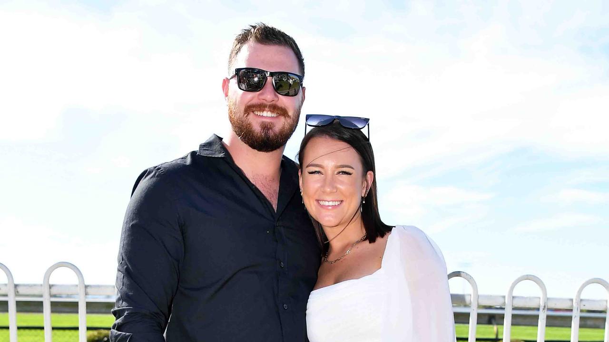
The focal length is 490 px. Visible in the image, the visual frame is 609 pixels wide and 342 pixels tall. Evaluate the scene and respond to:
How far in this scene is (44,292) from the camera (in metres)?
3.78

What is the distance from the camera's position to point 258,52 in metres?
2.92

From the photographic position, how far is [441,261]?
256 centimetres

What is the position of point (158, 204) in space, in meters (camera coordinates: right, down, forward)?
(-0.72, 0.17, 2.43)

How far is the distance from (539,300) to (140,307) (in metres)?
3.00

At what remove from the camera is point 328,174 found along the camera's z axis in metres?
2.83

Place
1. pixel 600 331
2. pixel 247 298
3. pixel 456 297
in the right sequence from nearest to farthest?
pixel 247 298, pixel 456 297, pixel 600 331

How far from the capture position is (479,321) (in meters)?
13.0

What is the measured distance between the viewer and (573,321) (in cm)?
383

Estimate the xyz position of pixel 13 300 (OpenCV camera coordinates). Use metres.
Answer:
(-2.27, 1.01, 3.84)

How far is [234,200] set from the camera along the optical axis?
8.57 feet

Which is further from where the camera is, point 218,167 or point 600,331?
point 600,331

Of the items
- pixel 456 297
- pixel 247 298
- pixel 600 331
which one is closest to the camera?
pixel 247 298

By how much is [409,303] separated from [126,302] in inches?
53.5

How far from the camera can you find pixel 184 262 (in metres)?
2.50

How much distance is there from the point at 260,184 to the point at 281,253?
45 cm

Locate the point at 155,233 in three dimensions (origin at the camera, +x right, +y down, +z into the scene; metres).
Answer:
(-0.72, 0.30, 2.37)

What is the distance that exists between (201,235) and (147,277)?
329 mm

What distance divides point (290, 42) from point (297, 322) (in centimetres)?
165

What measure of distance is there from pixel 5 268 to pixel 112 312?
2013 millimetres

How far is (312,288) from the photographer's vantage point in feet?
9.14

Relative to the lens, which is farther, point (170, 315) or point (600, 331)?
point (600, 331)
